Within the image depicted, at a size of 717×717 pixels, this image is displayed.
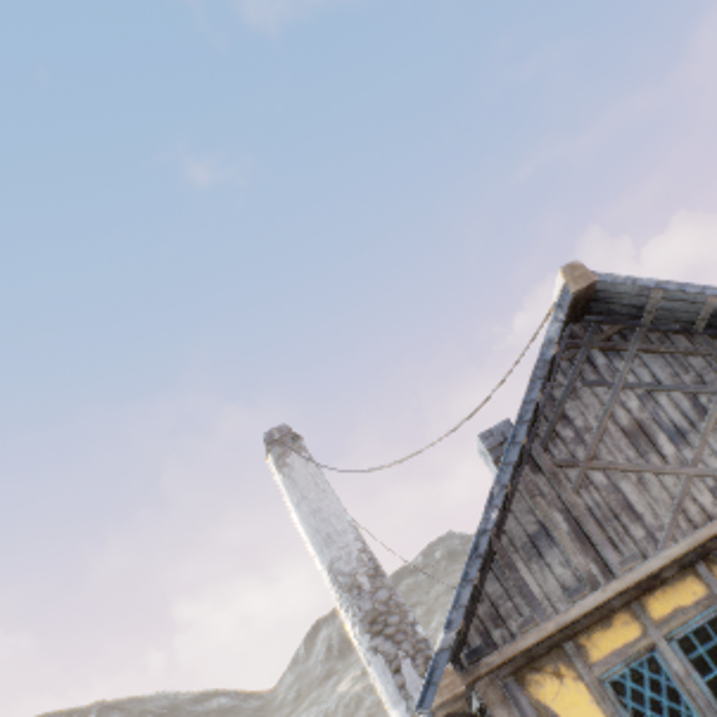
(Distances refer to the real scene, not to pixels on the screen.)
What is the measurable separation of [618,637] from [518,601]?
3.48 ft

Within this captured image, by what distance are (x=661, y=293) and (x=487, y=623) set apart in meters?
3.81

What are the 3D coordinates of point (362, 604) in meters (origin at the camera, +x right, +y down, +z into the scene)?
(0.07, 4.11, 12.12)

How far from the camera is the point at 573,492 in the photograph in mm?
7416

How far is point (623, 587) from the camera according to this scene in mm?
6841

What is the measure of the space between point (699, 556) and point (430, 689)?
10.3ft

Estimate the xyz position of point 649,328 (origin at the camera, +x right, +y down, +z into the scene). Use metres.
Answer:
(3.21, -0.28, 8.25)

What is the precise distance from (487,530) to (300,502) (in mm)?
7053

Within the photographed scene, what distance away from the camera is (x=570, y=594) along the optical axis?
22.6 ft

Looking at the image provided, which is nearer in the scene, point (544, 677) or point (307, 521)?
point (544, 677)

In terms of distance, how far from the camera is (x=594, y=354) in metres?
8.22

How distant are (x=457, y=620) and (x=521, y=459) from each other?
1.87m

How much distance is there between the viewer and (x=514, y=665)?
6849 millimetres

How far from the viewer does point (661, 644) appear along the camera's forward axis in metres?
6.76

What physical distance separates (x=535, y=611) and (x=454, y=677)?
47.5 inches

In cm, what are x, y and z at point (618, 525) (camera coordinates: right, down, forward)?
(261, 169, 721)

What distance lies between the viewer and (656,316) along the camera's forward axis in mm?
8178

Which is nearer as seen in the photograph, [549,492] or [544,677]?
[544,677]

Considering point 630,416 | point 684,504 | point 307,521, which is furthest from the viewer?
point 307,521

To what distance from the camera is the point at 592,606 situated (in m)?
6.79

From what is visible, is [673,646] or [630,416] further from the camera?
[630,416]

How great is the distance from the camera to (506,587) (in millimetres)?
7052

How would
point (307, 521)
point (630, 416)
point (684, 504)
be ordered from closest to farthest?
point (684, 504)
point (630, 416)
point (307, 521)
